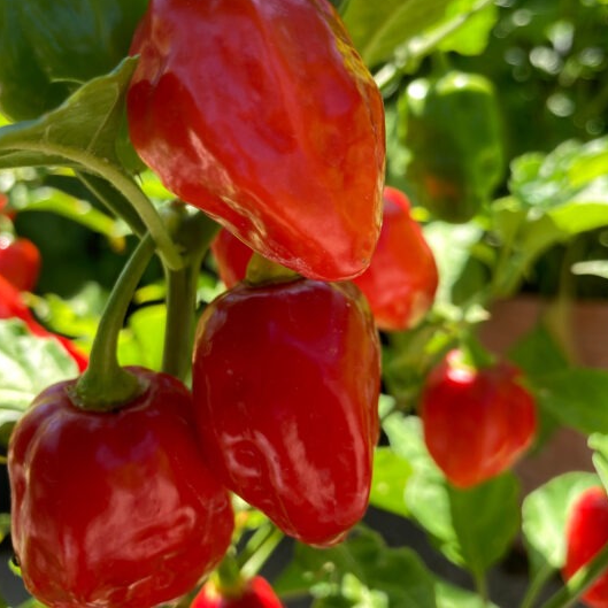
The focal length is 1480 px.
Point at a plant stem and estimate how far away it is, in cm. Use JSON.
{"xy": [106, 340], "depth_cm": 24.4}
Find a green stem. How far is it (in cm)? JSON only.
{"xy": [183, 285], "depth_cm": 24.8}
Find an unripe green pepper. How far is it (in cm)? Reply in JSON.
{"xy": [452, 143], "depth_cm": 37.3}
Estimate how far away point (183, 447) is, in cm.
23.8
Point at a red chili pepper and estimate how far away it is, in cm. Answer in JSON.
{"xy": [261, 113], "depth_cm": 20.2}
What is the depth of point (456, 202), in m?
0.381
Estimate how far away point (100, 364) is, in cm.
24.0
